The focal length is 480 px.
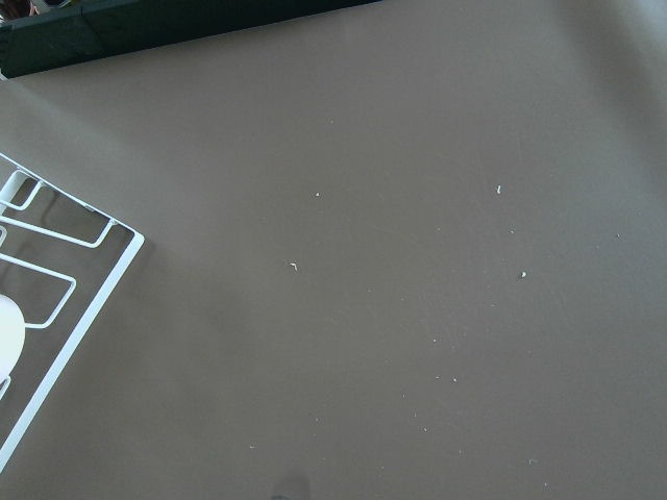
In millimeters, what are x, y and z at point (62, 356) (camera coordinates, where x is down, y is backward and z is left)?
(81, -378, 212)

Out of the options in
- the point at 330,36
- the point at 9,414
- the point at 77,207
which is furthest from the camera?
the point at 330,36

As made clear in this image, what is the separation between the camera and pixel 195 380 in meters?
0.367

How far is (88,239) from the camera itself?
40.3cm

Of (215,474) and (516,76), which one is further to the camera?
(516,76)

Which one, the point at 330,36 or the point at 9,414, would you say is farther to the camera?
the point at 330,36

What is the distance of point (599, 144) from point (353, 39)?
0.227m

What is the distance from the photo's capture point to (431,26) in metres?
0.432

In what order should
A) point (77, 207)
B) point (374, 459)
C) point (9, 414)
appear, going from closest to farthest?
point (374, 459)
point (9, 414)
point (77, 207)

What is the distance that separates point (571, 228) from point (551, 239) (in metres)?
0.018

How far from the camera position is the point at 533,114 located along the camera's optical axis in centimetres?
40.4

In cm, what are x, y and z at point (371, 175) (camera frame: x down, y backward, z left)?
(-6.4, -40.0, -3.1)

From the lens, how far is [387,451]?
1.131ft

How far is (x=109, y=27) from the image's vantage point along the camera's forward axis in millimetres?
422

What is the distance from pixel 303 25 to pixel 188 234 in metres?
0.219

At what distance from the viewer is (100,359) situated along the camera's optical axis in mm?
377

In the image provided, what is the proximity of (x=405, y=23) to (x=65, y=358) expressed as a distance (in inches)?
15.87

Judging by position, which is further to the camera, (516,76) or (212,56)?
(212,56)

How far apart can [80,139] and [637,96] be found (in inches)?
18.82

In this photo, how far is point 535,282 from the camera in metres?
0.368

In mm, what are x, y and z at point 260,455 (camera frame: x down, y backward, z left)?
(147, -350, 53)

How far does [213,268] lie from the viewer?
390 mm

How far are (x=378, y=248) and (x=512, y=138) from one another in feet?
0.475
